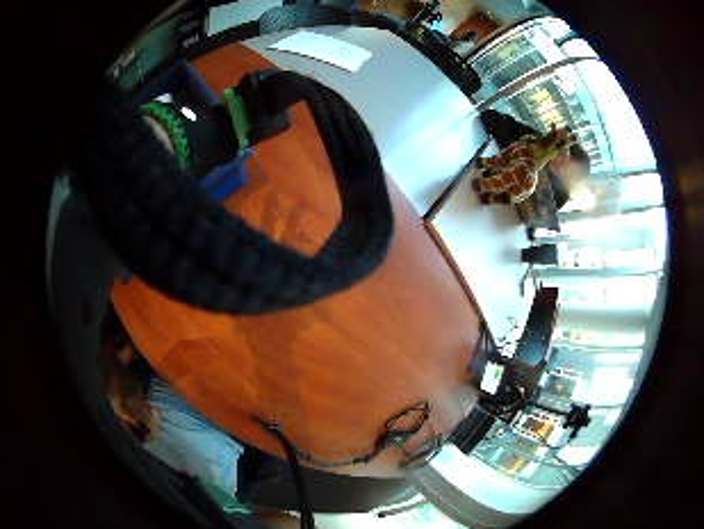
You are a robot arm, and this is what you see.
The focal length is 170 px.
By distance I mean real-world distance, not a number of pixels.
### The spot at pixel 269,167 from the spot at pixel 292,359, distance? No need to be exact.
~0.28 m.

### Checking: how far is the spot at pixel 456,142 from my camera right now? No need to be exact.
~0.37 m.

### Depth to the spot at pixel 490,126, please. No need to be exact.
~0.39 m.

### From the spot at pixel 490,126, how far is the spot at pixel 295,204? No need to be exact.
~0.75 m.

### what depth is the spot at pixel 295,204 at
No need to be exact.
~0.23 m.

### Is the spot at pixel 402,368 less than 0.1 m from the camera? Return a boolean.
False

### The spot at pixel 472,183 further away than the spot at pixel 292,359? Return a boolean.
True

